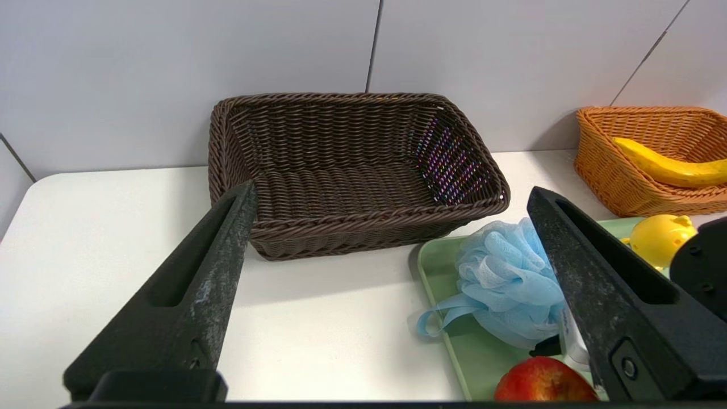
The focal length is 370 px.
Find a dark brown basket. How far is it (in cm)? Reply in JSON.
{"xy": [370, 165], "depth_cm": 50.8}
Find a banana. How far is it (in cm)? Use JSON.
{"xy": [672, 172], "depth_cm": 55.1}
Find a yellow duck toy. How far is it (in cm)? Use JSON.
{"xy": [662, 232], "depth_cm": 35.3}
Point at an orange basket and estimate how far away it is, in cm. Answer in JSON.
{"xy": [682, 131], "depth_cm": 63.1}
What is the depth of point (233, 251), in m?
0.098
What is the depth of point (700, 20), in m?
0.487
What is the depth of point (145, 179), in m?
0.454
